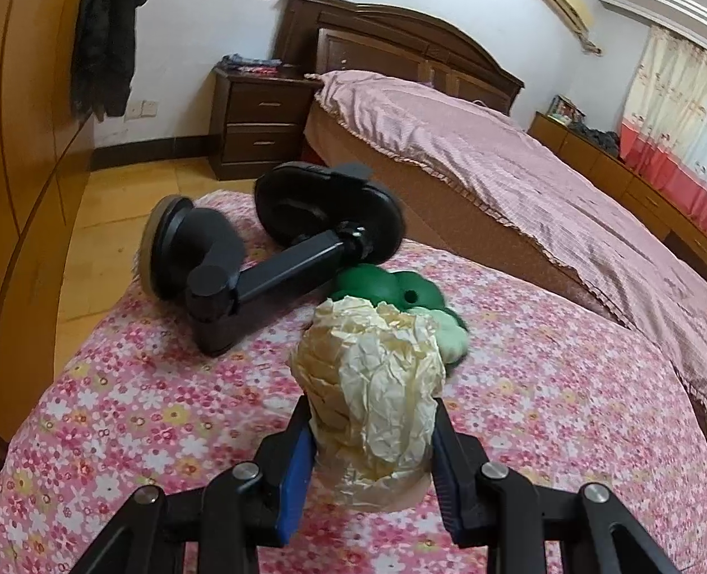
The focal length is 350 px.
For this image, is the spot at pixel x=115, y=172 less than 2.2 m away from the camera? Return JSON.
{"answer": true}

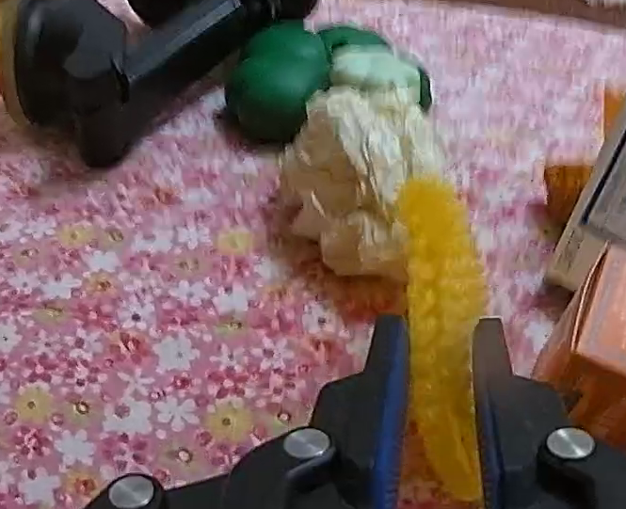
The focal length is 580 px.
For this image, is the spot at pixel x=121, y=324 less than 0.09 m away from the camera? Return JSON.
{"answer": false}

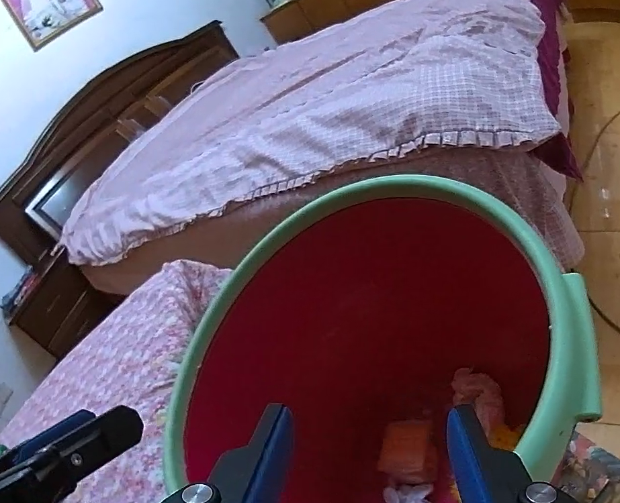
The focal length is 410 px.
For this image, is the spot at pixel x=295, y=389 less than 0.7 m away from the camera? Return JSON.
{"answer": true}

